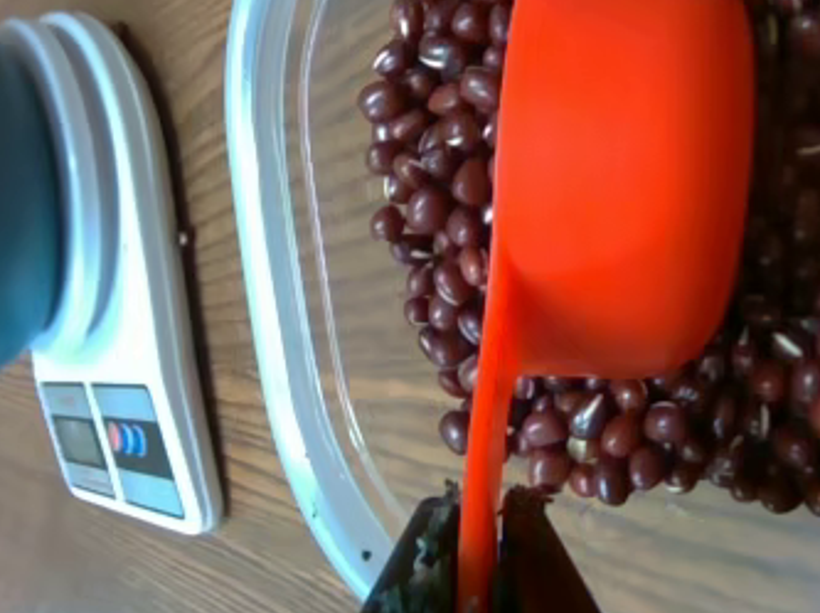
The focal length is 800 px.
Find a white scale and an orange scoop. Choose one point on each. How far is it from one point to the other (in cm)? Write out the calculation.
White scale: pixel (116, 345), depth ~ 31.8 cm
Orange scoop: pixel (624, 119), depth ~ 9.1 cm
Difference across the image ~ 17.6 cm
Depth difference = 31.8 - 9.1 = 22.7 cm
Total distance = sqrt(difference across the image**2 + depth difference**2) = sqrt(17.6**2 + 22.7**2) = 28.7 cm
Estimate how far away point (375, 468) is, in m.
0.242
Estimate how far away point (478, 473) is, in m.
0.080
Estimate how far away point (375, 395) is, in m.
0.238
